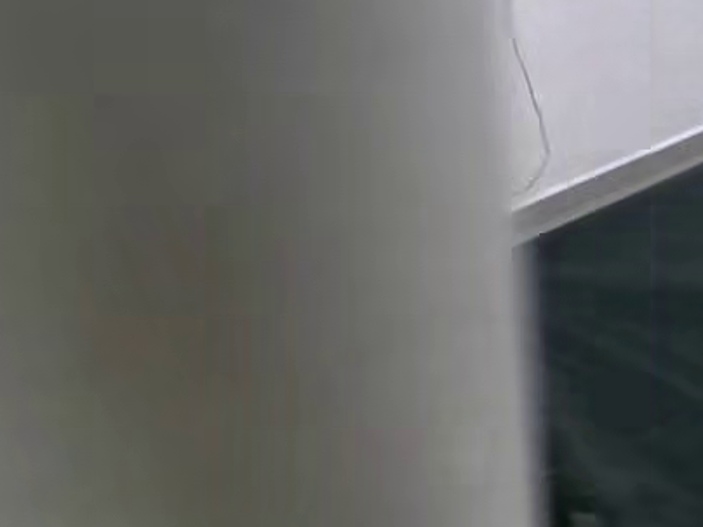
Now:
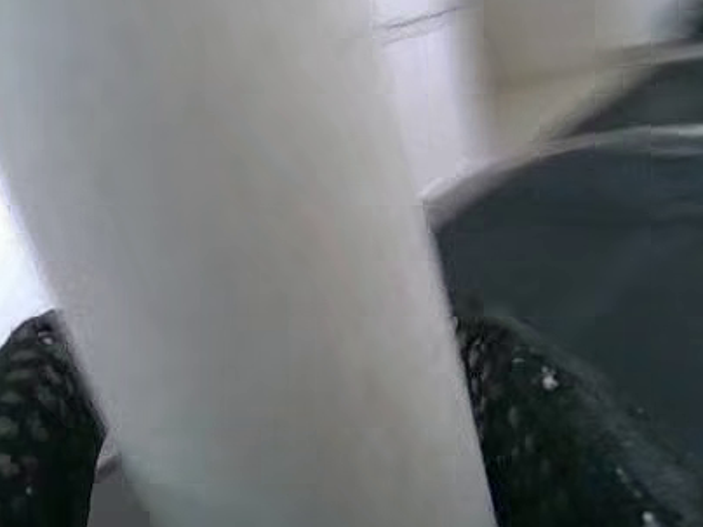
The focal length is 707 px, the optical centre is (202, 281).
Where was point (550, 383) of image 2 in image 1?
on the gripper
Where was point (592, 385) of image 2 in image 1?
on the gripper
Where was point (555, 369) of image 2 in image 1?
on the gripper
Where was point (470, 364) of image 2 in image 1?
on the gripper
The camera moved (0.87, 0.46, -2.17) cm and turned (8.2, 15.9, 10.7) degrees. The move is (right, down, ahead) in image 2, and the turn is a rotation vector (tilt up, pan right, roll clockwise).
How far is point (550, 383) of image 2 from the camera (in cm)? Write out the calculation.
In image 1: it moves with the camera, so can't triangulate
Estimated depth ≈ 6.5 cm
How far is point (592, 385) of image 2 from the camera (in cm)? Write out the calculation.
In image 1: it moves with the camera, so can't triangulate
Estimated depth ≈ 6.5 cm
